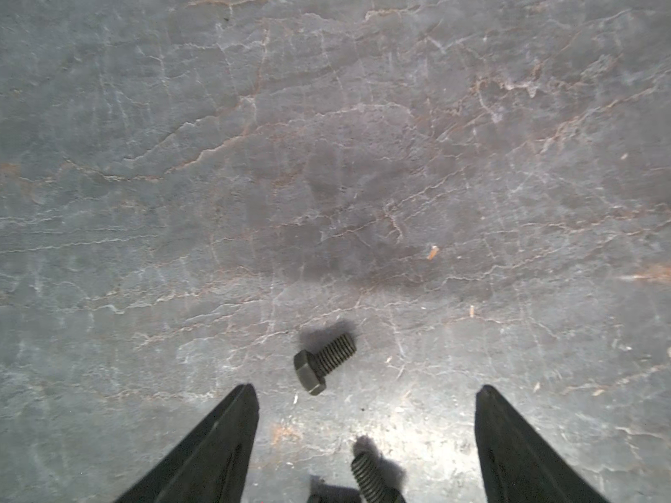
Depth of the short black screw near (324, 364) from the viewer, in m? 0.161
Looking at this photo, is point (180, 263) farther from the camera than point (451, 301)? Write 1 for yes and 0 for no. 1
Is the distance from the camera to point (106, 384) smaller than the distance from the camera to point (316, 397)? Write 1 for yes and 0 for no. 0
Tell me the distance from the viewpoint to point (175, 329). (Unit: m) 0.196
